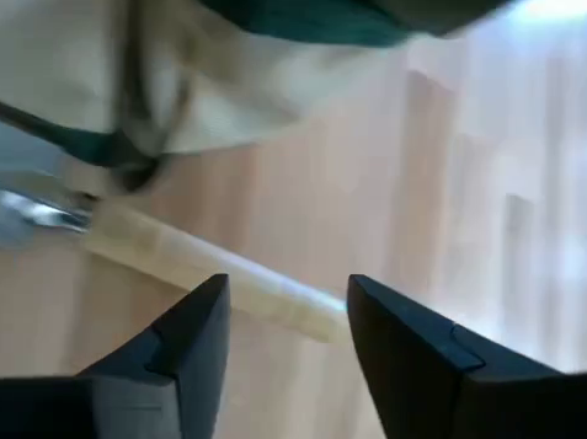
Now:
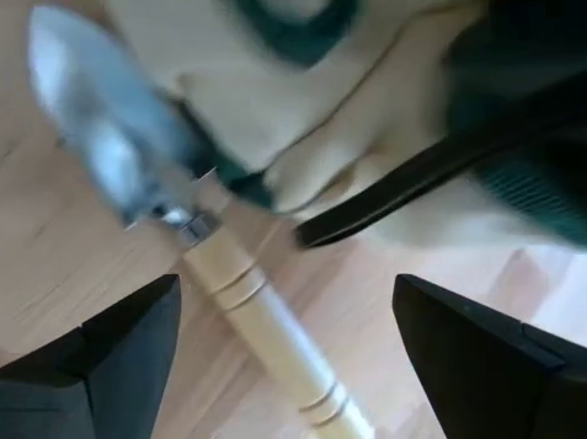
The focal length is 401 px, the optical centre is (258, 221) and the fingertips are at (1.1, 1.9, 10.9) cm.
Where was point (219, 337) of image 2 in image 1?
[166, 298]
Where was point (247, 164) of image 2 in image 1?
[92, 131]
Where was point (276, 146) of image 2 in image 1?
[99, 96]
